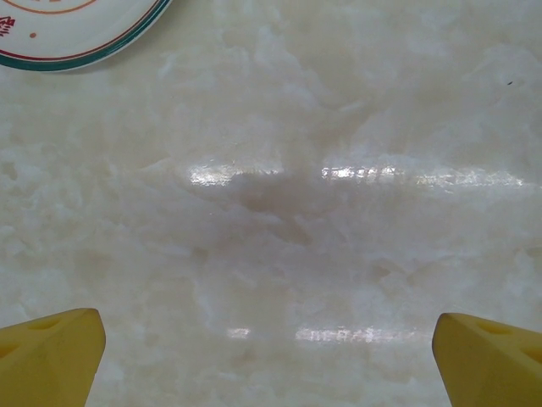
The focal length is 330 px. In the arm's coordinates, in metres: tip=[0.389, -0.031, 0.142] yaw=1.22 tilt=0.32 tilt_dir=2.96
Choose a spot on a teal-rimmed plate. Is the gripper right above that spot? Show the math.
Teal-rimmed plate: pixel (59, 35)
Going straight down, the gripper lands at: (278, 230)
Error right in the image ≈ -0.141 m
Error up in the image ≈ 0.124 m
Image right, in the arm's axes = (cos(yaw), sin(yaw)) = (cos(1.22), sin(1.22)) = (0.344, 0.939)
Image up, in the arm's axes = (-sin(yaw), cos(yaw)) = (-0.939, 0.344)
Move = error right × image right + error up × image up = -0.141 × (0.344, 0.939) + 0.124 × (-0.939, 0.344) = (-0.165, -0.090) m
New position = tip + move = (0.389, -0.031) + (-0.165, -0.090) = (0.224, -0.121) m
Length of the move = √((-0.165)² + (-0.090)²) = 0.188 m
Lined up (within 0.02 m)? 0.188 ≥ 0.02, so no
